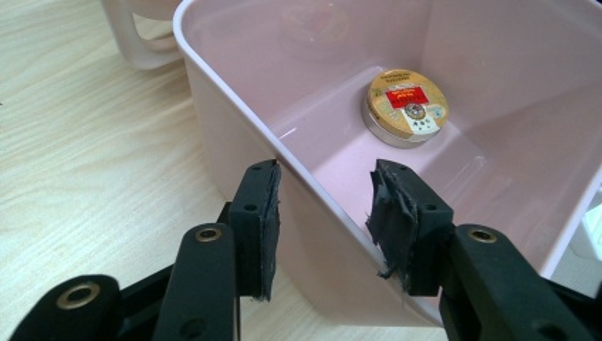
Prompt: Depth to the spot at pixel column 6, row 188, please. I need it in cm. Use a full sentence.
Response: From where the picture was taken, the spot at pixel column 6, row 188 is about 19.6 centimeters away.

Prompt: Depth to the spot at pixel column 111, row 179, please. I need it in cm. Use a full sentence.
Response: From where the picture was taken, the spot at pixel column 111, row 179 is about 21.0 centimeters away.

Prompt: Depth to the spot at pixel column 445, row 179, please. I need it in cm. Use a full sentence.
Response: From where the picture was taken, the spot at pixel column 445, row 179 is about 25.5 centimeters away.

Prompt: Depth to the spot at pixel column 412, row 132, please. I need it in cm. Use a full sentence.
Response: From where the picture was taken, the spot at pixel column 412, row 132 is about 24.3 centimeters away.

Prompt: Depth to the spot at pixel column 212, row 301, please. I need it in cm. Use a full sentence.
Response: From where the picture was taken, the spot at pixel column 212, row 301 is about 5.1 centimeters away.

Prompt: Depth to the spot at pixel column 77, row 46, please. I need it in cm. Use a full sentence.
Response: From where the picture was taken, the spot at pixel column 77, row 46 is about 25.7 centimeters away.

